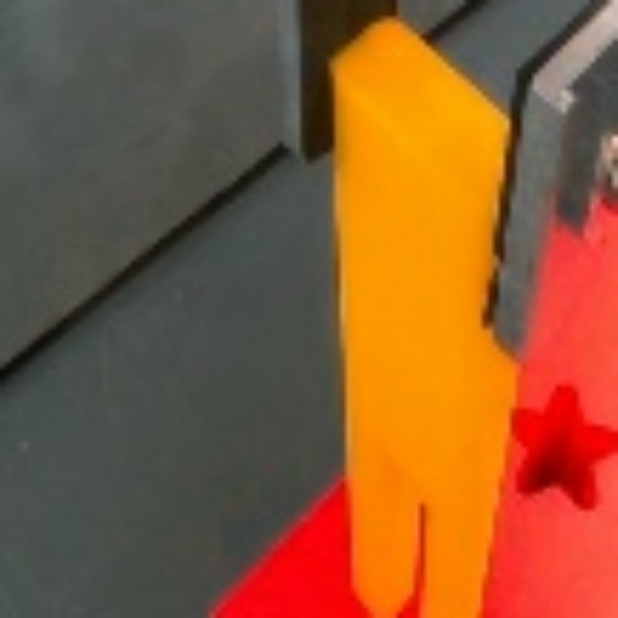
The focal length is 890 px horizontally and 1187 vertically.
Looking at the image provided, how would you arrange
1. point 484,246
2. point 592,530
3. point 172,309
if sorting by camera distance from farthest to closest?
point 172,309 > point 592,530 > point 484,246

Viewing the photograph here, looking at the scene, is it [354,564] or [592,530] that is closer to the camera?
[354,564]

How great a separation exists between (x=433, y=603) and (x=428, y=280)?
88 millimetres

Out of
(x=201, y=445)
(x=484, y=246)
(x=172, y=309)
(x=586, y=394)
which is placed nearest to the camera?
(x=484, y=246)

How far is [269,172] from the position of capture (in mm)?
435

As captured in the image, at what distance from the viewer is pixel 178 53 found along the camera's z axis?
1.344ft

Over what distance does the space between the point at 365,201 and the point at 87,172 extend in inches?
10.14

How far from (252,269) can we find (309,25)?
0.260 meters

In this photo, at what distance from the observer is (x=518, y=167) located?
12.0 cm

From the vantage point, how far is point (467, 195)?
0.456 ft

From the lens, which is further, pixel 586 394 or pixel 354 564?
pixel 586 394

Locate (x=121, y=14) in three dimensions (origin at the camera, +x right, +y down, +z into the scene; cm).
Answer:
(-8.0, -9.5, 39.8)

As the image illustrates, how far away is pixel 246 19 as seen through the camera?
0.422 m

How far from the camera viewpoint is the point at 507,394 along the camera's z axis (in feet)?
0.546

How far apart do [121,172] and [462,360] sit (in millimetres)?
270

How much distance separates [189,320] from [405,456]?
0.213 meters

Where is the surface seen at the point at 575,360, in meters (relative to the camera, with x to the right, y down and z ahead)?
(0.094, 0.014, 0.306)

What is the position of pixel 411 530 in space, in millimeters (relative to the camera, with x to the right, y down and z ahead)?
(27, 44, 234)

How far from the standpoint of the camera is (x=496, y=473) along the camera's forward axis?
18.3 centimetres

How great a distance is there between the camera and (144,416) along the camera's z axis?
0.373 meters

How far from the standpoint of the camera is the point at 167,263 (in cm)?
41.2

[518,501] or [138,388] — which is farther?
[138,388]
